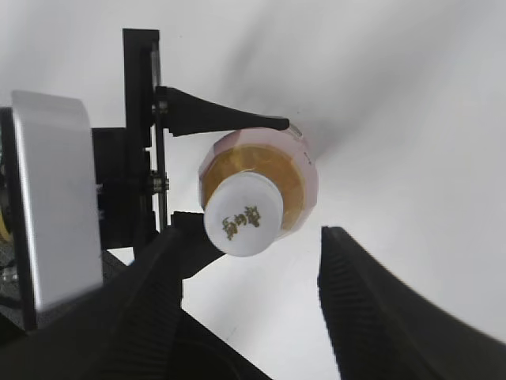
- Determine the axial distance between the fingertips and the bottle. [mm] A rough figure will do. Use a full sentence.
- Looking down the gripper's axis, the fingertips are behind the bottle by 56 mm.
- how much do i slide the jaws over and up or down so they're lined up on the bottle
[mm] A rough figure will do. Use a full sentence.
- Relative to where the gripper currently aims, the bottle lies 4 mm right and 3 mm up.
- What's the distance to the white cap from the camera position? [mm] A rough figure will do. Use a full sentence.
- The white cap lies at roughly 158 mm from the camera.
